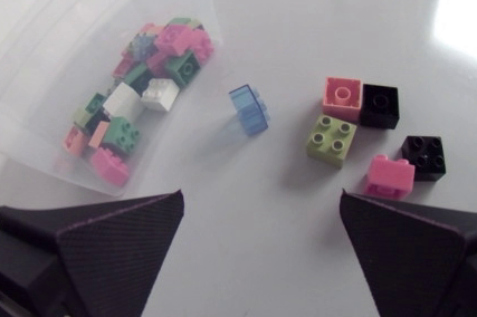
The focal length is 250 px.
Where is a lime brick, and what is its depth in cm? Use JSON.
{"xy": [331, 137], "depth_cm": 19.0}
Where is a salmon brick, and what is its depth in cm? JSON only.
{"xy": [342, 96], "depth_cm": 21.1}
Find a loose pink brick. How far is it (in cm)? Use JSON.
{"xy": [390, 174], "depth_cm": 15.3}
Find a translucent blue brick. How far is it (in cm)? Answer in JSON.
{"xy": [248, 109], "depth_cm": 20.8}
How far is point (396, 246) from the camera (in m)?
0.062
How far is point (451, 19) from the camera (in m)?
0.246
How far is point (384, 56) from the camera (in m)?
0.239
